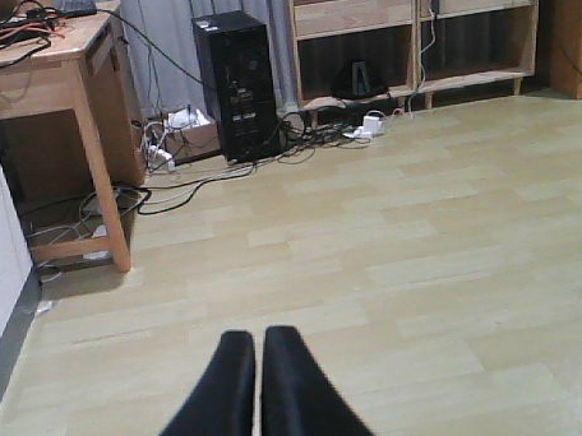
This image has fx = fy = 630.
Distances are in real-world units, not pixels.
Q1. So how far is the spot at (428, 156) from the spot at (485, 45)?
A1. Straight line: 1.17m.

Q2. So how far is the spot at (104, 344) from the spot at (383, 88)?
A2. Straight line: 2.02m.

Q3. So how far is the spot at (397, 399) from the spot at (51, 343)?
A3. Straight line: 0.96m.

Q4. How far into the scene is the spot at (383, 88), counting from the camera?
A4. I'd say 3.17m.

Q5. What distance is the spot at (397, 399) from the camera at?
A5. Looks like 1.41m.

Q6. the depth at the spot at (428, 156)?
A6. Somewhere near 2.70m.

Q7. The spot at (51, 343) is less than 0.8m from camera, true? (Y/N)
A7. N

